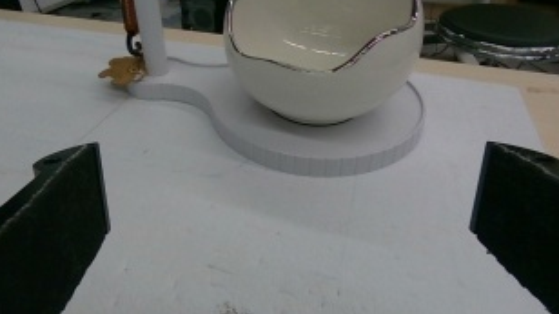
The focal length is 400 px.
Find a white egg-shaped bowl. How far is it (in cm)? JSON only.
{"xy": [322, 33], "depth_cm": 31.4}
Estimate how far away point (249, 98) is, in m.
0.31
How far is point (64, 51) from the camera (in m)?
0.43
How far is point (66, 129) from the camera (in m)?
0.31
